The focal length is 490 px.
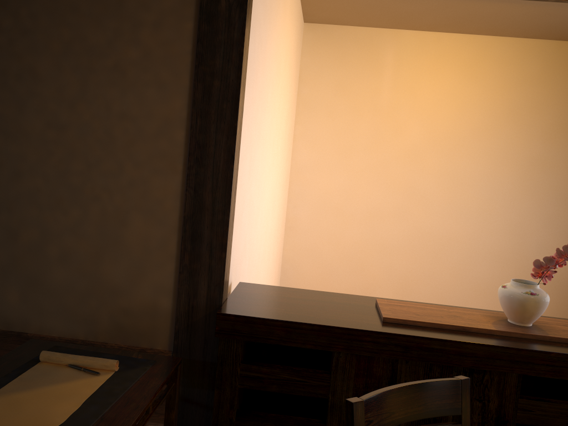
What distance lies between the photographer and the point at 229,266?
6.57 feet

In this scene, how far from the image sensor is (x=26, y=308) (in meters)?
2.01

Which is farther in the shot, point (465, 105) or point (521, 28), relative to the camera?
point (465, 105)

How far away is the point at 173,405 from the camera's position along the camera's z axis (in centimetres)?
184

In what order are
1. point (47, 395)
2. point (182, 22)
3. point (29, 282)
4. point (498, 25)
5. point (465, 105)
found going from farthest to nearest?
point (465, 105), point (498, 25), point (29, 282), point (182, 22), point (47, 395)

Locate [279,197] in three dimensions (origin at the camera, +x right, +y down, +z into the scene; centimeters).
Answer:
(-4, -1, 444)

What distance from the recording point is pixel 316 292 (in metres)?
2.24

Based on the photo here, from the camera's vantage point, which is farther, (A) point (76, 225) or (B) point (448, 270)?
(B) point (448, 270)

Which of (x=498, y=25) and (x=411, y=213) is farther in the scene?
(x=411, y=213)

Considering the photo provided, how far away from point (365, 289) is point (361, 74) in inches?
92.7

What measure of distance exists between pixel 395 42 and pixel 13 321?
451cm

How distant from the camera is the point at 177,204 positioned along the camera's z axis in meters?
1.93

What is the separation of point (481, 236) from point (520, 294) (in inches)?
142

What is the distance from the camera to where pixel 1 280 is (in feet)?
6.61

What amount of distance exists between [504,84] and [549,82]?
1.49 feet

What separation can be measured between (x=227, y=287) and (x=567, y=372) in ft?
4.21

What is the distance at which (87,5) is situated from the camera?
191cm

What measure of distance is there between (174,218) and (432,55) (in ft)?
13.6

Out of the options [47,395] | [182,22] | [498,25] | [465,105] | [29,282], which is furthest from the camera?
[465,105]

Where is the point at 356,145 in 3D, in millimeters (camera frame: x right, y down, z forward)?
(786, -584, 5341)

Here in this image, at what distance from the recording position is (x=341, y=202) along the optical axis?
5.40 metres

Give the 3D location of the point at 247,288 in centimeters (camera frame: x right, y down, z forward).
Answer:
(-16, 40, 221)

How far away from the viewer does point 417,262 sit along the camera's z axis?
5368 millimetres
